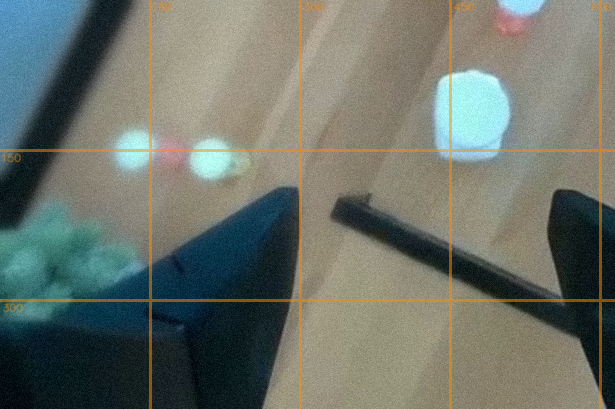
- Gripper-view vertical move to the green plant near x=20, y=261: Down.
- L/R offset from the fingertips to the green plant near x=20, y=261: 8 inches to the left.
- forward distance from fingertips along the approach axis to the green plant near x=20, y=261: 7 inches.
